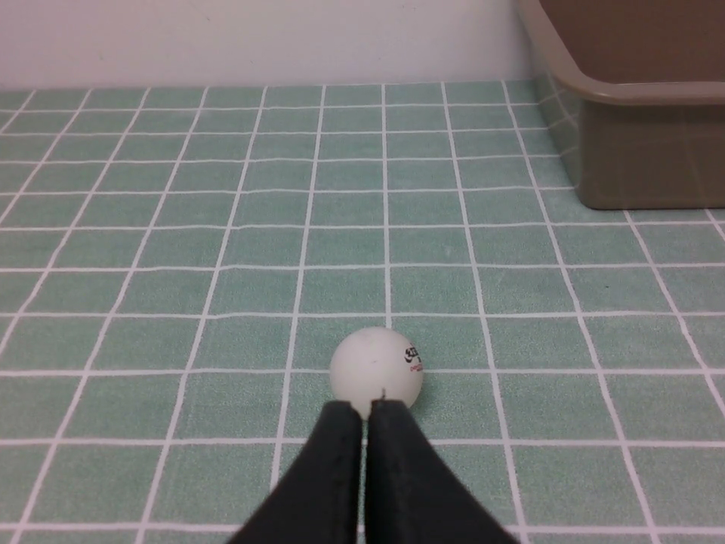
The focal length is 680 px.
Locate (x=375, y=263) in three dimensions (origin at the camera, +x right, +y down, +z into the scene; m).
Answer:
(0.007, -0.005, 0.365)

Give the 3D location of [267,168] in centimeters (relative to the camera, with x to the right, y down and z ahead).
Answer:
(-6.2, -6.7, 44.2)

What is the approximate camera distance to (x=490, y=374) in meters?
0.301

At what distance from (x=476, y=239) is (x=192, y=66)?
28.6 centimetres

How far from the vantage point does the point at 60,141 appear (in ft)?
1.555

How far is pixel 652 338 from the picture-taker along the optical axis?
1.038 feet

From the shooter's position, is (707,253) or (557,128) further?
(557,128)

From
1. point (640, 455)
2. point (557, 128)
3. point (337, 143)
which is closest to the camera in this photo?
point (640, 455)

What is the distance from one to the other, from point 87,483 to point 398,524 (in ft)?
0.724

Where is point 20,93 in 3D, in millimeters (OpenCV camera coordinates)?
(-269, -140, 536)

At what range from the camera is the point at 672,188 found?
1.239ft

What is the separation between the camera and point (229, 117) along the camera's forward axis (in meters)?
0.500

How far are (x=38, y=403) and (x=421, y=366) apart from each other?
16.6 cm

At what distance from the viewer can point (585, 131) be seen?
0.357 metres

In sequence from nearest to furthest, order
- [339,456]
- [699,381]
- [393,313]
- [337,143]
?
[339,456]
[699,381]
[393,313]
[337,143]

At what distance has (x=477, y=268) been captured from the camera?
358 millimetres

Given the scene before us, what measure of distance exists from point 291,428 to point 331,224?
0.146m

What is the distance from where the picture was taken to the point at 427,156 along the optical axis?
451mm

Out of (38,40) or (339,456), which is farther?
(38,40)

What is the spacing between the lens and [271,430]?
0.279 metres

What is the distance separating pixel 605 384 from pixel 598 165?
13.1 centimetres

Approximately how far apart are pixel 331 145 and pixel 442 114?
0.089 m

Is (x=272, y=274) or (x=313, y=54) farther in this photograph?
(x=313, y=54)
